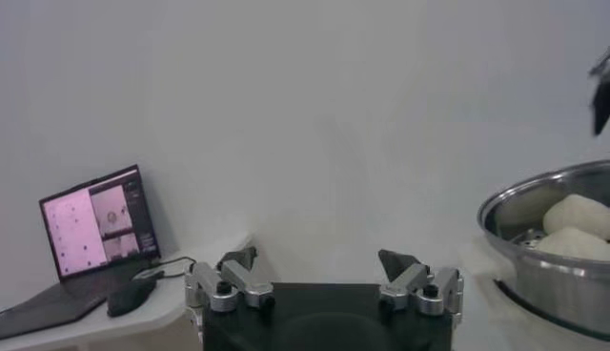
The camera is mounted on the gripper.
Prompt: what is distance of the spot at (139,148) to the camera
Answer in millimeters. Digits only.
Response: 830

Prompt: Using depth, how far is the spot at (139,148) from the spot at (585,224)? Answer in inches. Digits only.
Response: 36.1

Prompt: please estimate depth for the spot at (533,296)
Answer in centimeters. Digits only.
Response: 31.0

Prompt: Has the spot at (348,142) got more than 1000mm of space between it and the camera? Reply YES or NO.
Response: NO

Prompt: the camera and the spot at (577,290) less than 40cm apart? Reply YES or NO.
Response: YES

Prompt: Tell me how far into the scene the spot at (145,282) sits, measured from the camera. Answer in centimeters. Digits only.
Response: 58.8

